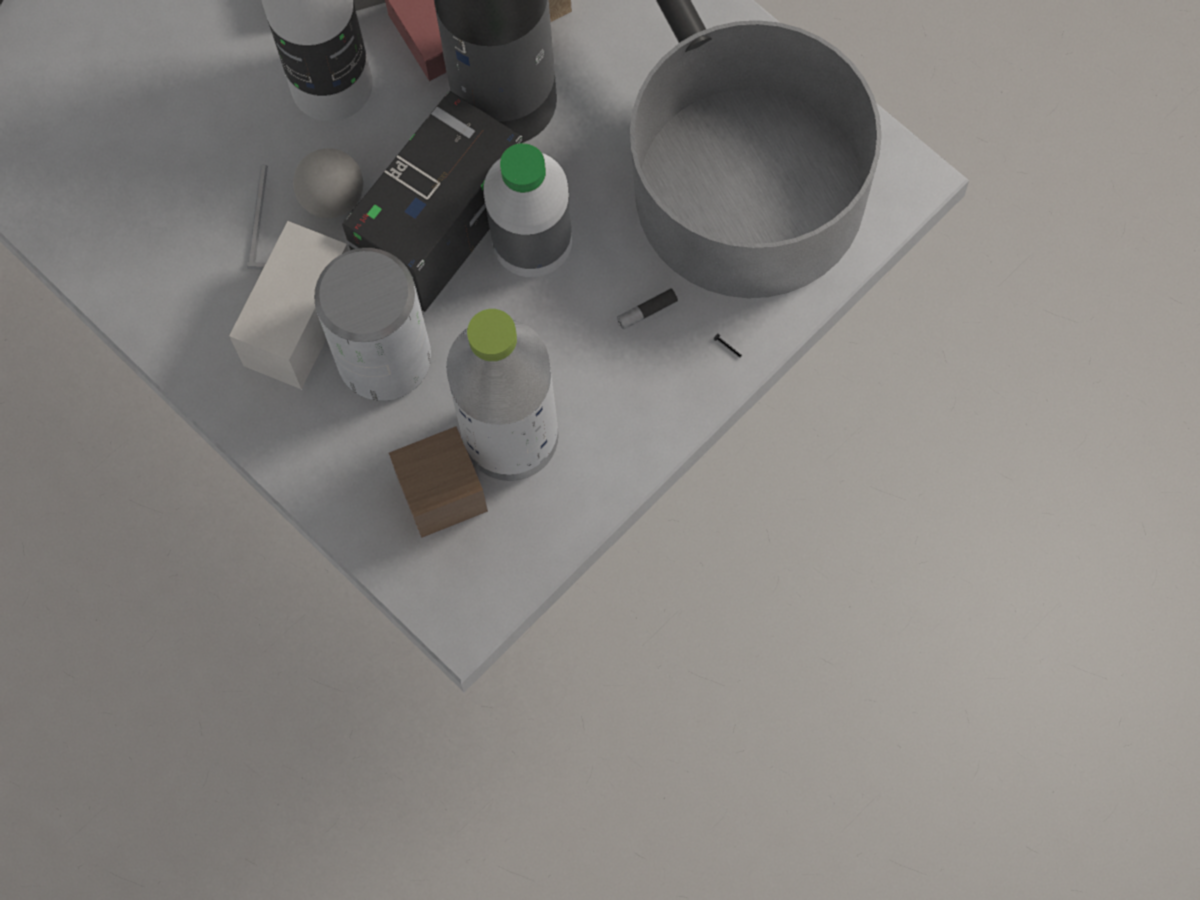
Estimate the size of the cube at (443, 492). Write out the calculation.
Physical size ≈ 6.3 cm
Opposite edges: (422, 439), (456, 523)
Apparent size = √((456 - 422)² + (523 - 439)²) = 91 px
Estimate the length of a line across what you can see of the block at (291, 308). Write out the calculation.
Physical size ≈ 10.5 cm
Opposite edges: (260, 372), (327, 237)
Apparent size = √((327 - 260)² + (372 - 237)²) = 151 px
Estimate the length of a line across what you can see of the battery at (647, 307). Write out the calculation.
Physical size ≈ 4.6 cm
Opposite edges: (618, 324), (675, 293)
Apparent size = √((675 - 618)² + (324 - 293)²) = 65 px
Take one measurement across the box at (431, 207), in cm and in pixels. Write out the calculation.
Physical size ≈ 12.0 cm
Opposite edges: (393, 255), (499, 122)
Apparent size = √((499 - 393)² + (255 - 122)²) = 170 px
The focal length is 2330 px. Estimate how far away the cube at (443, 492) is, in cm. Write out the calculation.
Depth = focal length · physical size / apparent size = 2330 · 6.3 / 91 = 161.3 cm
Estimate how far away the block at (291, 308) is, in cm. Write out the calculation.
Depth = focal length · physical size / apparent size = 2330 · 10.5 / 151 = 162.0 cm
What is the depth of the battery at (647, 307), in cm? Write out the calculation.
Depth = focal length · physical size / apparent size = 2330 · 4.6 / 65 = 164.9 cm
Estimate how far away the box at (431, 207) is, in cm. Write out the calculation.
Depth = focal length · physical size / apparent size = 2330 · 12.0 / 170 = 164.5 cm
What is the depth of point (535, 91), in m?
1.622
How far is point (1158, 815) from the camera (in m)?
2.296
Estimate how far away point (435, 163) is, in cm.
159.6
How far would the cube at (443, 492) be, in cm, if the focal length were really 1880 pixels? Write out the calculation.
Depth = focal length · physical size / apparent size = 1880 · 6.3 / 91 = 130.2 cm
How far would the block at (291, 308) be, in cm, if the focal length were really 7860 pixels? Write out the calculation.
Depth = focal length · physical size / apparent size = 7860 · 10.5 / 151 = 546.6 cm
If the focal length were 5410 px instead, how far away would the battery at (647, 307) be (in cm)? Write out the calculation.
Depth = focal length · physical size / apparent size = 5410 · 4.6 / 65 = 382.9 cm
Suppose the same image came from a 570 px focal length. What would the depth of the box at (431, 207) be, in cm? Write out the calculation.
Depth = focal length · physical size / apparent size = 570 · 12.0 / 170 = 40.2 cm
